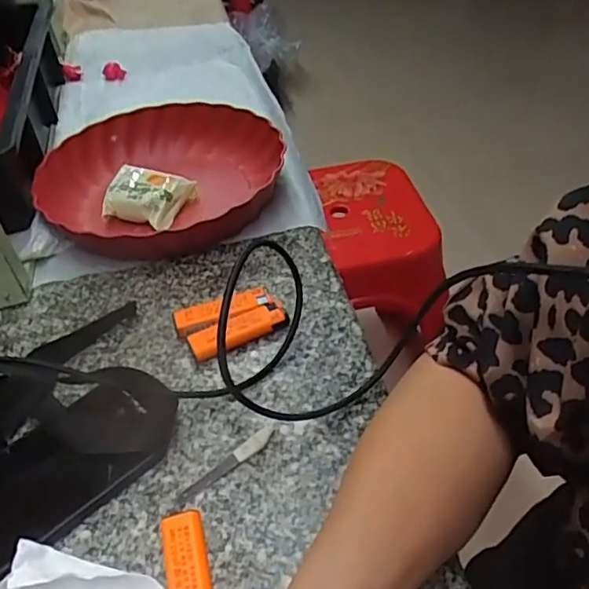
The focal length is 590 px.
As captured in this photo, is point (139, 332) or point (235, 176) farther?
point (235, 176)

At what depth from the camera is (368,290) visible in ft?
3.068

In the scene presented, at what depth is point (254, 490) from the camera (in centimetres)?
37.0

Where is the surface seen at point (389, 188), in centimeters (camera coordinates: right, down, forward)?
(16.9, -18.8, 104.3)

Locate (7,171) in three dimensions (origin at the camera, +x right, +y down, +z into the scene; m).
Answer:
(-0.264, -0.113, 0.539)

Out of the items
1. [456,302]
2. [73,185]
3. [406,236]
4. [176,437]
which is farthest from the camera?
[406,236]

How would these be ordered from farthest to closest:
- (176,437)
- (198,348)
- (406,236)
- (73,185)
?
1. (406,236)
2. (73,185)
3. (198,348)
4. (176,437)

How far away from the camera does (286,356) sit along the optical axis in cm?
45.0

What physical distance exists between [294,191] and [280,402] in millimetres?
277

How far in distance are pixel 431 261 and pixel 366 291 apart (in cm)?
11.9

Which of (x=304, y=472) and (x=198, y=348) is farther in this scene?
(x=198, y=348)

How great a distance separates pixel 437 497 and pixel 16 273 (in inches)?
15.71

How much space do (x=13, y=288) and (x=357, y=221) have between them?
23.39 inches

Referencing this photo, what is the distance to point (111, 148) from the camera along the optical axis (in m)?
0.684

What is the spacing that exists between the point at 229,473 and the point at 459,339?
0.556 ft

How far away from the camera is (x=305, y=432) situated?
1.305 ft

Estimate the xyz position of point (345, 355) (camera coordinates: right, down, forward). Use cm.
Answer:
(3.9, 4.6, 44.6)

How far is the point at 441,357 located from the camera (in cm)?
35.8

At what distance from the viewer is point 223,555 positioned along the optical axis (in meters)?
0.342

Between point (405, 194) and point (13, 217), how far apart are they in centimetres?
67.7

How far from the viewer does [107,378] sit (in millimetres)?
406

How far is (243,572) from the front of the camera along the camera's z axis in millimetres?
333

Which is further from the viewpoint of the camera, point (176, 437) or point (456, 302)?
point (176, 437)
